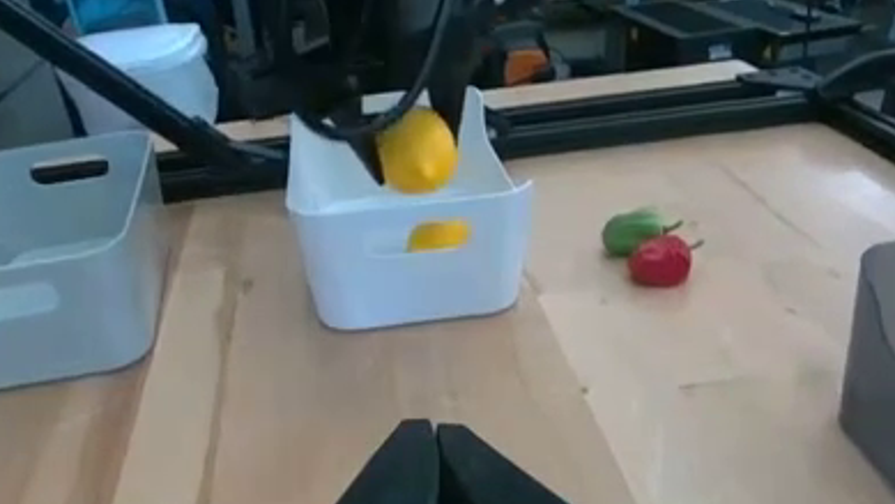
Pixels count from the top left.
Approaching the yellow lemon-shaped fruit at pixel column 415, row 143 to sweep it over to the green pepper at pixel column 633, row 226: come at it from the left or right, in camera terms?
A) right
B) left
B
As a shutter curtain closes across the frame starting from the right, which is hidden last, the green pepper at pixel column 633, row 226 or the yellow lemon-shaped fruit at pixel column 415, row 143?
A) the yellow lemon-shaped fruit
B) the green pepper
A
